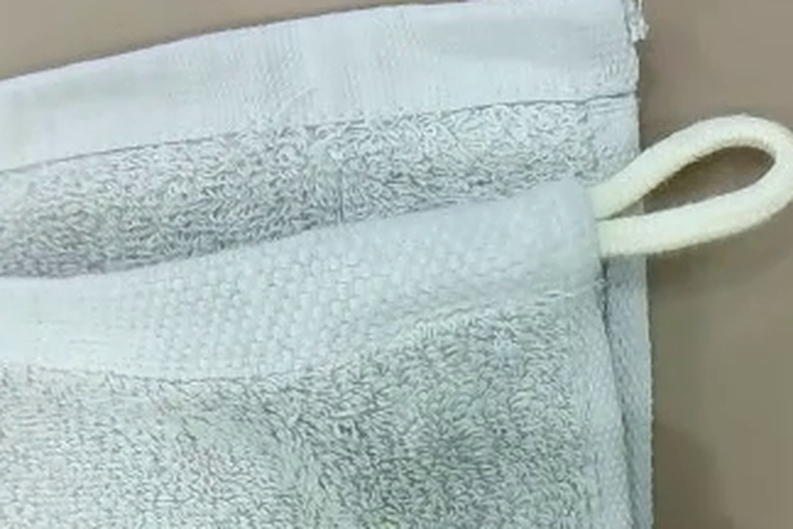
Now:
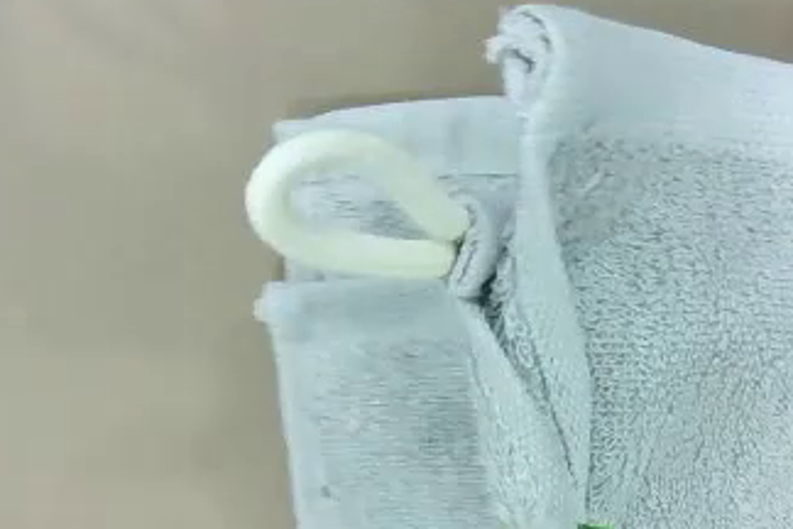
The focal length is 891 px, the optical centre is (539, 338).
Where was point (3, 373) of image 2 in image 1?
out of view
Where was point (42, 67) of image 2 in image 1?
out of view
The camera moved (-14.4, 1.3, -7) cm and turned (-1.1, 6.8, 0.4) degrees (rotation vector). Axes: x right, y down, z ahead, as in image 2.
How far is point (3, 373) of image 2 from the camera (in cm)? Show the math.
Same point in image 1: out of view, so can't triangulate
Depth ~ 20.8 cm
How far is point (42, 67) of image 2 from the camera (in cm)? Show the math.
Same point in image 1: out of view, so can't triangulate
Depth ~ 19.1 cm
